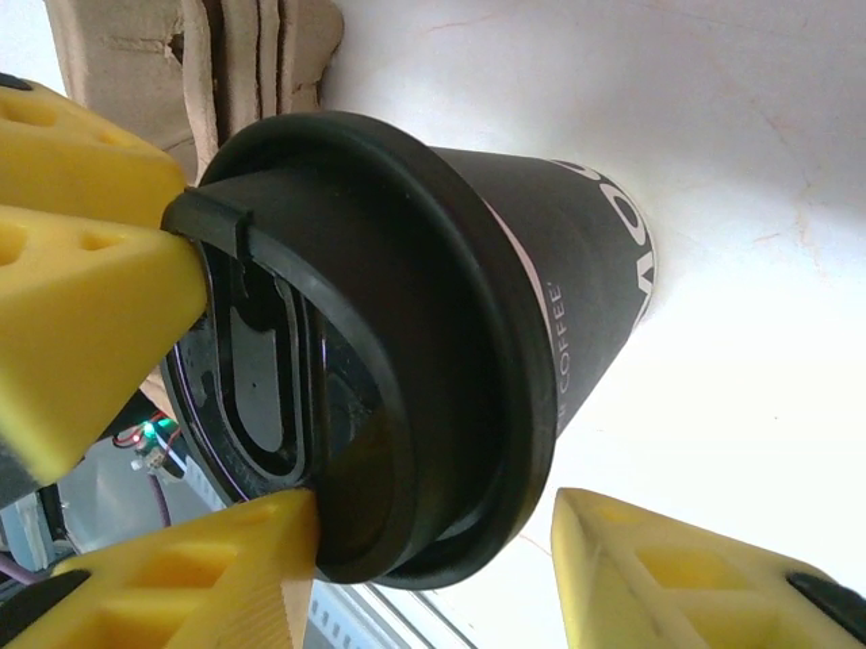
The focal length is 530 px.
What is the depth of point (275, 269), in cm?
7.3
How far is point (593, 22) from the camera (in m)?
0.15
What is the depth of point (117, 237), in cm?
8.0
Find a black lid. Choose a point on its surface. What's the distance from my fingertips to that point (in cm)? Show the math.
Where the fingertips would meet: pixel (438, 514), depth ≈ 9.4 cm
Black lid: pixel (347, 244), depth ≈ 7.2 cm
Forward = object depth - fingertip depth = 7.2 - 9.4 = -2.2 cm
Right of the fingertips ≈ -1.3 cm
Down from the fingertips ≈ -4.5 cm
Straight-line distance = √(forward² + right² + down²) = √((-2.2)² + (-1.3)² + (-4.5)²) = 5.2 cm
